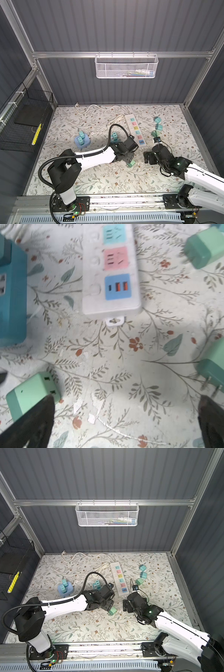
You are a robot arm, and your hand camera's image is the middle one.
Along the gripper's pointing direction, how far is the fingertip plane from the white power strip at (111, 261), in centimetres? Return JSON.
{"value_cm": 15.5}
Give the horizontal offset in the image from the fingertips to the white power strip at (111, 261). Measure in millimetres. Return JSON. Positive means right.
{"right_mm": -19}
